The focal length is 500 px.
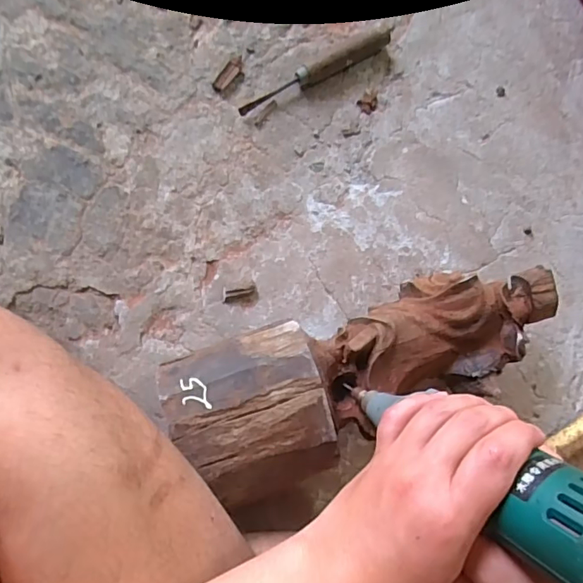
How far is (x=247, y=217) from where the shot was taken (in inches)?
19.05

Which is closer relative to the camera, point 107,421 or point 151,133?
point 107,421

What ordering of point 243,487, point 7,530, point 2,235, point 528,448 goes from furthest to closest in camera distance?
1. point 2,235
2. point 243,487
3. point 528,448
4. point 7,530

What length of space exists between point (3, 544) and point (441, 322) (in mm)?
325

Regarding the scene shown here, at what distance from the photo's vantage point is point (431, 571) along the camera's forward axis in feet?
0.786

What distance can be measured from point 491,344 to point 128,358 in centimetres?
32.5

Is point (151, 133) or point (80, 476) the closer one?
point (80, 476)

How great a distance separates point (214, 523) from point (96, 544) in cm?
9.8

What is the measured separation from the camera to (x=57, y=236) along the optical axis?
459mm

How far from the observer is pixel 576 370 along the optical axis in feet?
1.705

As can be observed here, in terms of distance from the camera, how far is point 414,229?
49.8 cm

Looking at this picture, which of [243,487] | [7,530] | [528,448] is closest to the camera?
[7,530]

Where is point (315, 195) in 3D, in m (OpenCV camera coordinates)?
(0.024, -0.097, 0.497)

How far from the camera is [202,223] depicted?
0.479m

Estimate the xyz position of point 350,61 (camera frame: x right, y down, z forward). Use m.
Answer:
(0.059, -0.229, 0.493)

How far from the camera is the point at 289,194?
493 millimetres

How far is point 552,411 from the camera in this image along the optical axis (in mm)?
511

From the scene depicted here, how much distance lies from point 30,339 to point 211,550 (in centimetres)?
16.8

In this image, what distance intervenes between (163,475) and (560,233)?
1.498 feet

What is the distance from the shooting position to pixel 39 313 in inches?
17.85

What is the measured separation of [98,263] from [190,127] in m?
0.158

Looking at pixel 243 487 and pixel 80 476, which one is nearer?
pixel 80 476

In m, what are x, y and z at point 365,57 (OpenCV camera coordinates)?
(0.075, -0.237, 0.502)
